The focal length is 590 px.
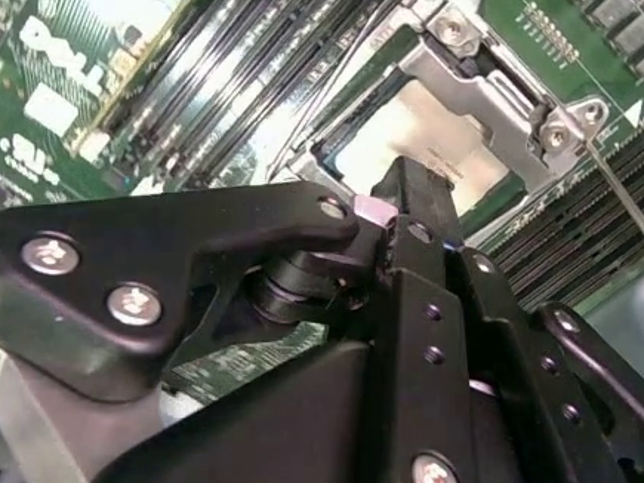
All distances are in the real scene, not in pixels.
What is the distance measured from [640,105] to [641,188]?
29 mm

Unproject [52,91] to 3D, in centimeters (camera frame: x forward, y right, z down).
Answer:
(18.8, -8.4, -4.7)

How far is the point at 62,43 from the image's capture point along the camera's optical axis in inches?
7.08

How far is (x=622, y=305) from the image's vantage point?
0.205m

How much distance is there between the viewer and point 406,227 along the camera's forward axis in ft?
0.397

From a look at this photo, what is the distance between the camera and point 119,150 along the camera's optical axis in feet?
0.595

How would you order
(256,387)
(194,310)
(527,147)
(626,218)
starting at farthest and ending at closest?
(626,218) → (527,147) → (194,310) → (256,387)

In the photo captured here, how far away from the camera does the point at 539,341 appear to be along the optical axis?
0.324 feet

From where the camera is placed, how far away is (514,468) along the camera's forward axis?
79 millimetres

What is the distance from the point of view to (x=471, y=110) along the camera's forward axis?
0.165 meters

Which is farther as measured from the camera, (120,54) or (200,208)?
(120,54)

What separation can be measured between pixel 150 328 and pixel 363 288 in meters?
0.052

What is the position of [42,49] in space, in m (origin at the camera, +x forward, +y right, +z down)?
(0.181, -0.084, -0.058)

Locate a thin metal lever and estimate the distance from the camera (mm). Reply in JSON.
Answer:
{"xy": [640, 222], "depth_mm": 187}

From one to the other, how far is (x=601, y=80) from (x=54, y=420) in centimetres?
16.8

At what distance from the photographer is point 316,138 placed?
7.25 inches

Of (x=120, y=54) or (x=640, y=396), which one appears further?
(x=120, y=54)

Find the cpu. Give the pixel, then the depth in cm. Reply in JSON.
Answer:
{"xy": [419, 138], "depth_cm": 17.6}
